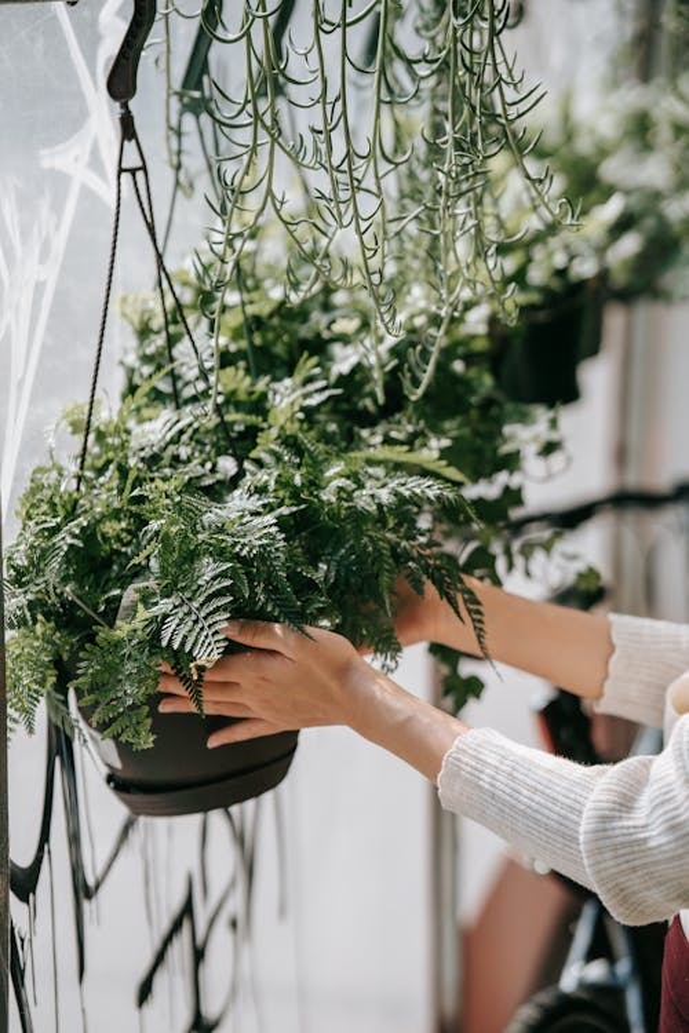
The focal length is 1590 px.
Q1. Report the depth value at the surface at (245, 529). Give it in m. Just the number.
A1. 1.21

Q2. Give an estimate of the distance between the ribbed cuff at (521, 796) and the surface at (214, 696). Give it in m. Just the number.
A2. 0.25

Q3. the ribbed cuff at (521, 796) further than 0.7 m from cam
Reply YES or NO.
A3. YES

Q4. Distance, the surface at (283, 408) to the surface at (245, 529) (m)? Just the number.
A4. 0.18

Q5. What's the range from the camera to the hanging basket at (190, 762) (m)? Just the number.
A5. 1.28

